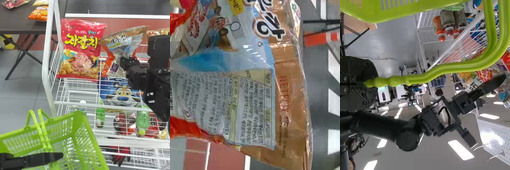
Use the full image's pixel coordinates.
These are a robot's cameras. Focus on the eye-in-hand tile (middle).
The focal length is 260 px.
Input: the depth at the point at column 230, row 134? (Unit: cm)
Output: 16 cm.
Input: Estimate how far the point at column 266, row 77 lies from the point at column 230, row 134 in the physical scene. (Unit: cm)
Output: Around 4 cm.
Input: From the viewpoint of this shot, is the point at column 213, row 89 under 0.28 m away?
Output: yes
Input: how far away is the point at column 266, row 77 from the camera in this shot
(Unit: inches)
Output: It's about 6 in away.
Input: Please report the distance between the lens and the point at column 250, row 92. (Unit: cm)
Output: About 15 cm.
